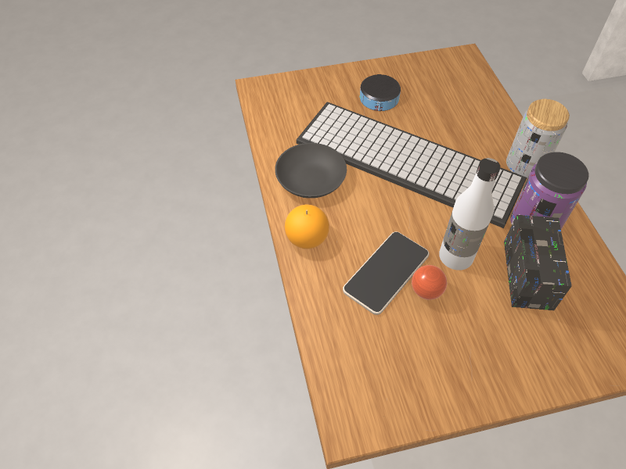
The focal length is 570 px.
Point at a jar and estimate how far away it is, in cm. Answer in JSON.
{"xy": [552, 187], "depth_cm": 90.6}
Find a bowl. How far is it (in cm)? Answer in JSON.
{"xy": [311, 170], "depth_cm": 111.1}
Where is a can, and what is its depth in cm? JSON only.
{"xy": [379, 92], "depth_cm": 119.6}
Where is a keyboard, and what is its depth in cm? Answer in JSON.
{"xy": [407, 159], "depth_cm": 111.5}
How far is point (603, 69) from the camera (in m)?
2.251
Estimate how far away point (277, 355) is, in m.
1.605
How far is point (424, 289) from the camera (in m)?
0.912
